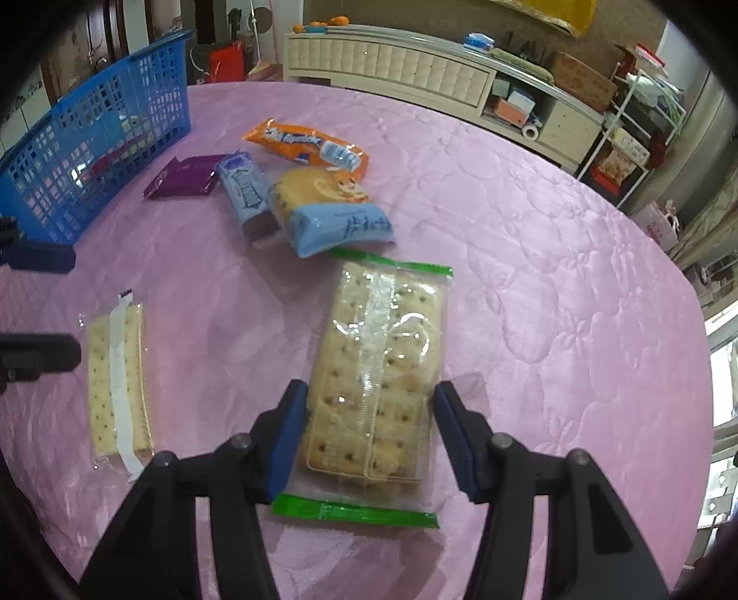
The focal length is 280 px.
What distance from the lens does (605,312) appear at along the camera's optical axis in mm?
163

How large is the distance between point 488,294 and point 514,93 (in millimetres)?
1395

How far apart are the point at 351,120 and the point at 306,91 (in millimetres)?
118

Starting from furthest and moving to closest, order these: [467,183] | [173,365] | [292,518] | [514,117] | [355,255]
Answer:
[514,117]
[467,183]
[355,255]
[173,365]
[292,518]

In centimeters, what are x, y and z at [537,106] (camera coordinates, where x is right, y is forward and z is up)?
(83.5, 94.1, 103.1)

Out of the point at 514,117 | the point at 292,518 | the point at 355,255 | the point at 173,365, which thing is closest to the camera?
the point at 292,518

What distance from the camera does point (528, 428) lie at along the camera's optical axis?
0.123 m

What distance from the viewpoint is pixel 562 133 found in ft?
3.033

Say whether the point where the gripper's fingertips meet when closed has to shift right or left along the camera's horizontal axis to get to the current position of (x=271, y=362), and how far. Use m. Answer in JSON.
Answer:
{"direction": "left", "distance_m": 0.048}

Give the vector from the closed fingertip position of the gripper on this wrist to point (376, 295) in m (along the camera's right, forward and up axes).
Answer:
(0.002, 0.008, 0.045)

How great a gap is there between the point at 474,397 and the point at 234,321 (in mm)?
128

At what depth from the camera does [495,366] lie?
0.137 m

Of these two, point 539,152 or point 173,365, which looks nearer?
point 173,365

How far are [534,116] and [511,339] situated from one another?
1.460 m

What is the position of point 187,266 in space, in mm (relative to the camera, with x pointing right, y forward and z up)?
(-112, 146, 29)

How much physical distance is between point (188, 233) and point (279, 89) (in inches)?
10.85

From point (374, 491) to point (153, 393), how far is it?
0.389ft

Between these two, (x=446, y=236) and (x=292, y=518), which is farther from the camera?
(x=446, y=236)

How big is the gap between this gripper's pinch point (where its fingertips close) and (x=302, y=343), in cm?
4.1

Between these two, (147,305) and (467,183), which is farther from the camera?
(467,183)

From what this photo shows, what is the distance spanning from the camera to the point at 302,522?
9.5 centimetres

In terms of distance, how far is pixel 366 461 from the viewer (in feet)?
0.330

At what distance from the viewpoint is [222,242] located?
0.156 metres

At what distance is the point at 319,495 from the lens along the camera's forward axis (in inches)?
3.93

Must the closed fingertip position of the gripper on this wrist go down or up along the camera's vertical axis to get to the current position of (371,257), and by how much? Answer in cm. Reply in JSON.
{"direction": "up", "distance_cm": 6.7}

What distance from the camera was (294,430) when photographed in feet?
0.298

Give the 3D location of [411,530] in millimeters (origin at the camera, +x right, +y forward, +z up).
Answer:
(18, 98, -97)
